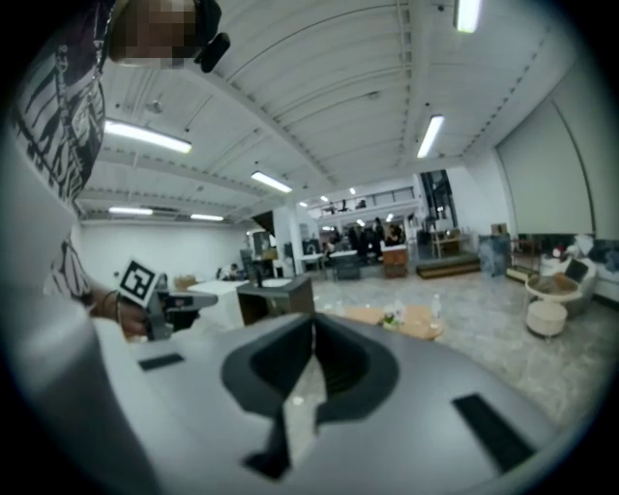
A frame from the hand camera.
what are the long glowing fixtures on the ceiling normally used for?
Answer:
lighting up the room
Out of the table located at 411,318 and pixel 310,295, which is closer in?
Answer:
table located at 411,318
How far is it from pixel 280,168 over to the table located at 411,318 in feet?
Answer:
11.2
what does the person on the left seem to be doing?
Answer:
they seem to be holding a gripper device with a marker tag on it, maybe to record a handling demo.
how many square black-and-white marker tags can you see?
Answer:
there's just one, by the person's hand on the left.
